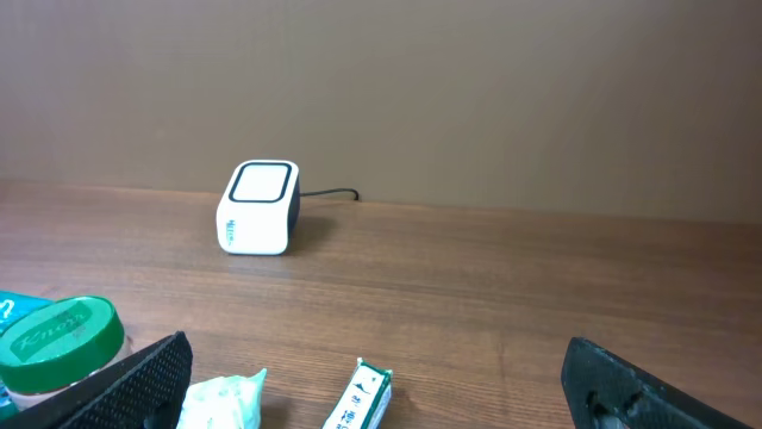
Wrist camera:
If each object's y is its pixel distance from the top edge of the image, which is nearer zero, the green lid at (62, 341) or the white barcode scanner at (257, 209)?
the white barcode scanner

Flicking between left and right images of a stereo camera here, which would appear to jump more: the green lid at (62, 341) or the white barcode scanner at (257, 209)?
the green lid

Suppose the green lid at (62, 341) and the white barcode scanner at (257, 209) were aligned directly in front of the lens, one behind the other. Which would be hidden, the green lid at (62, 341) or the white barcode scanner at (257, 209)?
the white barcode scanner

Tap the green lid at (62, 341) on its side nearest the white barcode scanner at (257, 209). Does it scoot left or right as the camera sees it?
left

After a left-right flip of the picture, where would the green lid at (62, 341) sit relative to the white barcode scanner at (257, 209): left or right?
right

